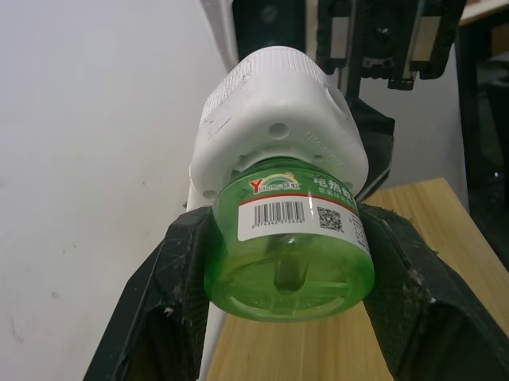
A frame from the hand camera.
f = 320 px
the green bottle est. width = 4 centimetres
depth reading for the green bottle = 7 centimetres
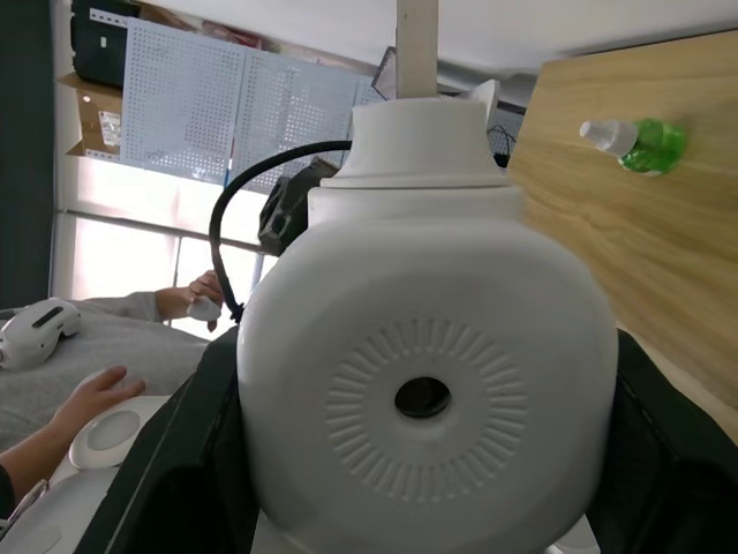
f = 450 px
the white cap at x=614, y=137 est. width = 4 centimetres
depth reading for the bottle at x=647, y=147 = 39 centimetres
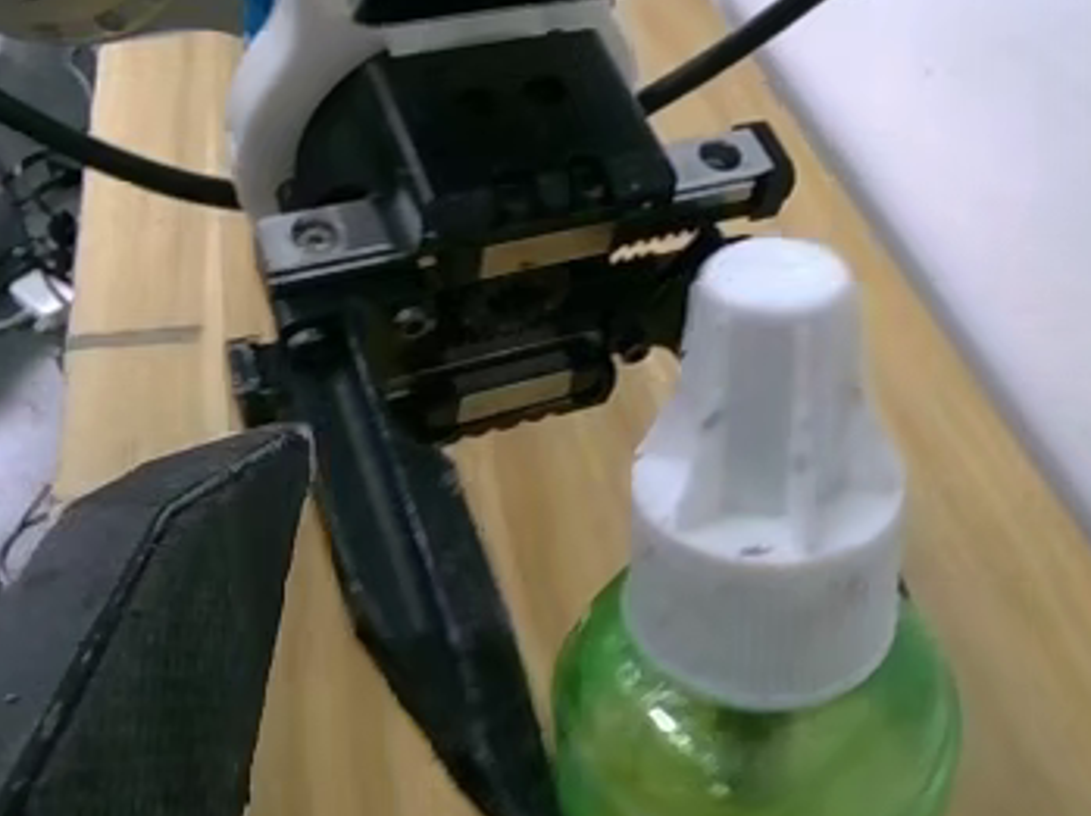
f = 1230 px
depth reading for the white cap = 11 centimetres
